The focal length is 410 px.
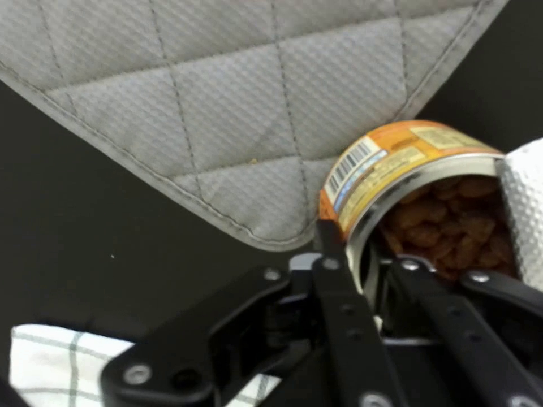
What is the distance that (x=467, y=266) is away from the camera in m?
0.176

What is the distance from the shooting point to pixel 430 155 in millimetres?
148

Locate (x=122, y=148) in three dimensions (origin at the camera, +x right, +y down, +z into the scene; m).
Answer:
(-0.076, -0.028, 0.212)

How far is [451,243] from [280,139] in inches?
3.56

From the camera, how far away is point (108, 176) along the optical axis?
0.740 ft

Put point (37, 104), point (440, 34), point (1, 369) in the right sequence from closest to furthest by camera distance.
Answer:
point (440, 34), point (37, 104), point (1, 369)

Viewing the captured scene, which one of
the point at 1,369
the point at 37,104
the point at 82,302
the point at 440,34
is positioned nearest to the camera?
the point at 440,34

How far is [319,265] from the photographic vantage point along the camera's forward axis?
12.8cm

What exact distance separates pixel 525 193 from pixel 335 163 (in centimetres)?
7.7

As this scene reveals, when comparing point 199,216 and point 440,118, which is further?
point 199,216

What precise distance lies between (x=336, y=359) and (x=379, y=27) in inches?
6.03

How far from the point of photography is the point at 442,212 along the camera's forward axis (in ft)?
0.560

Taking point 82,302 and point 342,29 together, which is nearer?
point 342,29

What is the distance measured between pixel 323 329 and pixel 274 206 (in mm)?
122

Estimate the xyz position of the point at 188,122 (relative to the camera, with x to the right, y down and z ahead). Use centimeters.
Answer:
(-4.1, -4.0, 20.5)

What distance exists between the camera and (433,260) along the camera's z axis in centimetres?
17.7

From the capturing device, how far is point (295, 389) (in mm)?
82

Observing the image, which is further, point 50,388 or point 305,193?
point 50,388

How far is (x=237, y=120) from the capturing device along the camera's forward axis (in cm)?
20.2

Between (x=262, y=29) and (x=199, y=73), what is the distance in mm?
36

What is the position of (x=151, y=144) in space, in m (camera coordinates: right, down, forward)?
(-0.061, -0.030, 0.210)

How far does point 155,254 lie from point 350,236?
0.433ft

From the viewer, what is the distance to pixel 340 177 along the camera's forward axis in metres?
0.179
